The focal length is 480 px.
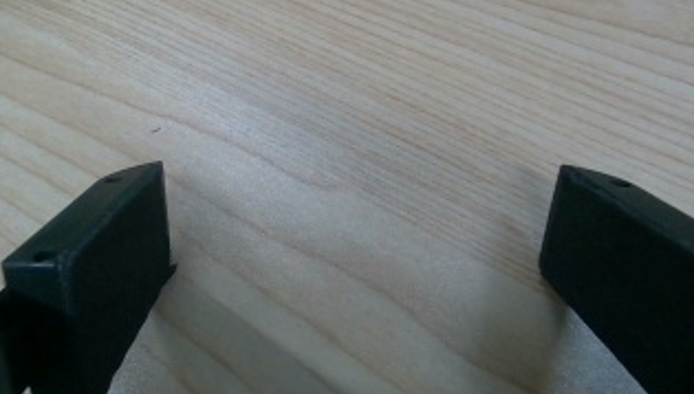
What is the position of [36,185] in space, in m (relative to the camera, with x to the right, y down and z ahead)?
(-0.072, -0.002, 0.104)

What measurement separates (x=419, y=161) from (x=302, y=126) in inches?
1.14

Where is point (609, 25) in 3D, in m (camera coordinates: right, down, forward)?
(0.072, -0.048, 0.136)

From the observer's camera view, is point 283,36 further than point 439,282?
Yes

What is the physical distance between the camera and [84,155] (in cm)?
10.8

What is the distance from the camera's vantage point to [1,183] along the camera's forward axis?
0.10 m

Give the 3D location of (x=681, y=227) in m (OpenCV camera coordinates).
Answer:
(0.044, 0.004, 0.066)

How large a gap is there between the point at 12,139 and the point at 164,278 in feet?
0.18

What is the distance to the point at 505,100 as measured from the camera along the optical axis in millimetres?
123

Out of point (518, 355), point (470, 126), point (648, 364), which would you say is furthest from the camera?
point (470, 126)

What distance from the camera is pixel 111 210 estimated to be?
0.216 feet

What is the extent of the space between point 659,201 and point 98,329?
83mm

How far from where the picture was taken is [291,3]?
0.13m

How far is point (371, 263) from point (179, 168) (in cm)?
4.9

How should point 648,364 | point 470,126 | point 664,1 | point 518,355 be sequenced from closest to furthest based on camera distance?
point 648,364, point 518,355, point 470,126, point 664,1

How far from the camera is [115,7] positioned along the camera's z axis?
0.422 feet

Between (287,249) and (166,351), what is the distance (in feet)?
0.10

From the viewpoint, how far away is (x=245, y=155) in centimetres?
11.1

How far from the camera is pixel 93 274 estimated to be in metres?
0.06

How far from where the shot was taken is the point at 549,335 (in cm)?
9.9

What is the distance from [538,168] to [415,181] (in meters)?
0.03

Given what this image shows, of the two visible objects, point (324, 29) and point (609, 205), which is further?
point (324, 29)

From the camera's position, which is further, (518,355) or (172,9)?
(172,9)
